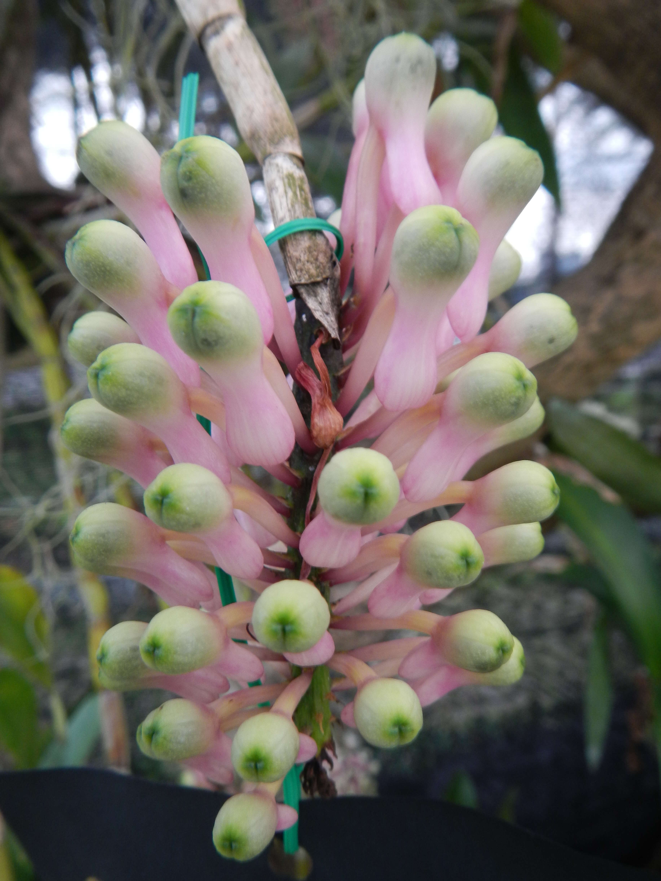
What length does the flower bud at x=422, y=300 have? (Unit: mm)
=> 19 millimeters.
